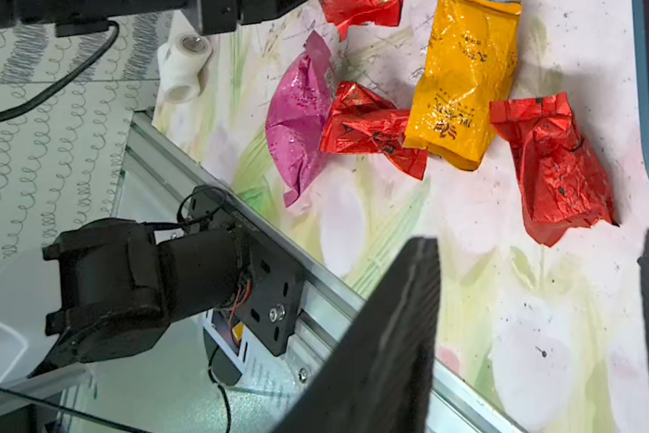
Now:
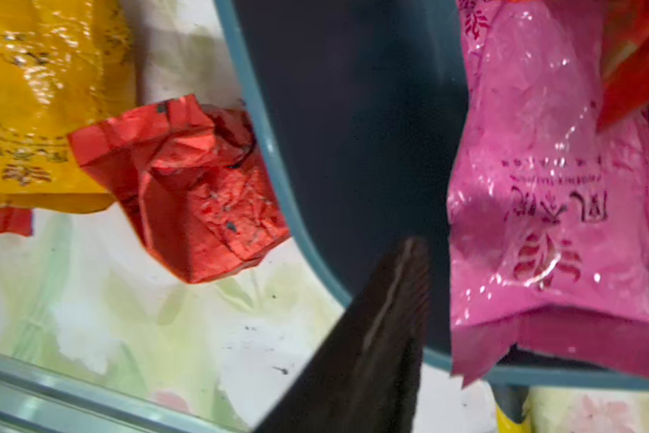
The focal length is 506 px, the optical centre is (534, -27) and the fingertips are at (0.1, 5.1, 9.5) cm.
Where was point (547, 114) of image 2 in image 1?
out of view
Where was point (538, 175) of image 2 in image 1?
out of view
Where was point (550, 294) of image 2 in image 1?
out of view
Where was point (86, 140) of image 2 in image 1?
[497, 108]
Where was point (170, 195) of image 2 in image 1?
[533, 156]
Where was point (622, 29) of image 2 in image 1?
out of view
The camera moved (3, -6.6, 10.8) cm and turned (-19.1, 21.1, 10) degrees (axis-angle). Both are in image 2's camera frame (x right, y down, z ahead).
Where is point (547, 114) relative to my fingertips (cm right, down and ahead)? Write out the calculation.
Match in image 1: out of view, so can't triangulate
Depth by eye ≈ 12.5 cm
Right of the camera ≈ 0.3 cm
Down from the camera ≈ 3.2 cm
Offset = (right, down, depth) − fingertips = (0.3, 3.2, 12.5) − (0.1, 5.1, 9.5) = (0.2, -1.9, 3.0) cm
Is that point where the fingertips would close? no
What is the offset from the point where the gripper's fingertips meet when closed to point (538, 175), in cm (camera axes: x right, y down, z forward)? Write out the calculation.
Match in image 1: out of view, so can't triangulate
Depth by eye ≈ 12.3 cm
Right of the camera ≈ 0.1 cm
Down from the camera ≈ 4.6 cm
Offset = (right, down, depth) − fingertips = (0.1, 4.6, 12.3) − (0.1, 5.1, 9.5) = (0.0, -0.5, 2.8) cm
Is that point where the fingertips would close? no
